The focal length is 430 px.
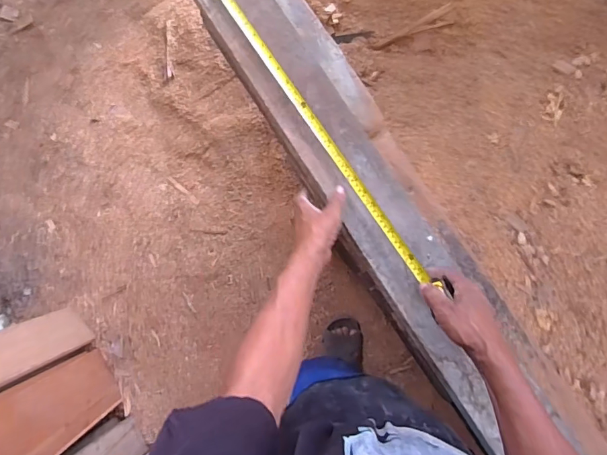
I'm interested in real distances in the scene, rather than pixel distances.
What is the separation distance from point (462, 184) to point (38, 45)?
5.062ft

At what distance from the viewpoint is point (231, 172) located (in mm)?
1440

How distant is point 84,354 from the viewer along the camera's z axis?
135.3 cm

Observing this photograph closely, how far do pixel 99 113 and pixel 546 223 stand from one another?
1.407 metres

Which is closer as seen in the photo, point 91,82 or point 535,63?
point 535,63

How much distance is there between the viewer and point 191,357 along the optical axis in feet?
4.677

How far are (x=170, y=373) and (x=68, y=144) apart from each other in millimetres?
872

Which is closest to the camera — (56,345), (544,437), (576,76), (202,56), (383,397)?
(544,437)

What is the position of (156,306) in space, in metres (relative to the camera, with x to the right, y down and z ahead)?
(-0.494, 0.260, 1.447)

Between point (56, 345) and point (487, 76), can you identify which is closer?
point (487, 76)

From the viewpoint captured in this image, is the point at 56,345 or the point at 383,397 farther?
the point at 56,345

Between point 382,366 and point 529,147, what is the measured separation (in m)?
0.790

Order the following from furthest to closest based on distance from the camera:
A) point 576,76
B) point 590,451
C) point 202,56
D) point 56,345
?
point 202,56, point 56,345, point 576,76, point 590,451

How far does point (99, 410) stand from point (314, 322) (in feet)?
2.232

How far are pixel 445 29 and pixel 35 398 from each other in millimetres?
1484

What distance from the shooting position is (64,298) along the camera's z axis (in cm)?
143.6

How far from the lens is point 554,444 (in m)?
0.485

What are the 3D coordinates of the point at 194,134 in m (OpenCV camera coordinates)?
(-0.371, -0.316, 1.434)

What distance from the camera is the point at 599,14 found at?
100.4 centimetres

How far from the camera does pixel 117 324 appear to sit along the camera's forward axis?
4.675 feet

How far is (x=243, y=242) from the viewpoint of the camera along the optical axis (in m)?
1.451

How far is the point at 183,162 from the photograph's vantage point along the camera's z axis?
1.446 m

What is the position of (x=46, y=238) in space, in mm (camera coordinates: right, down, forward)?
(-895, 38, 1467)
